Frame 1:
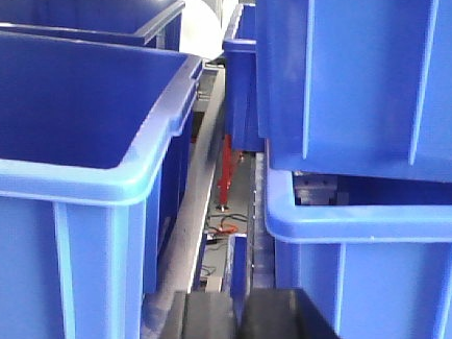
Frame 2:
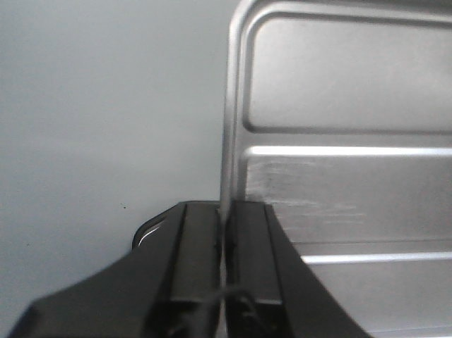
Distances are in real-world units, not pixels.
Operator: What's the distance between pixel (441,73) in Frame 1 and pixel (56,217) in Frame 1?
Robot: 0.234 m.
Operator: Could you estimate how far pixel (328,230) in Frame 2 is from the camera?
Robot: 0.145 m.
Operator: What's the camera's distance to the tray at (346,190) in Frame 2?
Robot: 0.144 m.
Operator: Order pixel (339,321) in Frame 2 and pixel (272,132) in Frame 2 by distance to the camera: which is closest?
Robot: Pixel (339,321) in Frame 2.
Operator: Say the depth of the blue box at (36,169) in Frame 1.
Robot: 0.280 m.
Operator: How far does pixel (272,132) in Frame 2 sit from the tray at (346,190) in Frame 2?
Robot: 0.042 m.
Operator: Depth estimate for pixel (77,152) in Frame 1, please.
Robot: 0.629 m.
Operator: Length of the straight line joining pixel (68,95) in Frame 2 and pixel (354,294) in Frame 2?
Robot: 0.868 m.
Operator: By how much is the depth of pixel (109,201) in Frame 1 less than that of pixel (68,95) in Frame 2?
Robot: 0.598 m.
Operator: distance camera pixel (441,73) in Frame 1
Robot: 0.299 m.
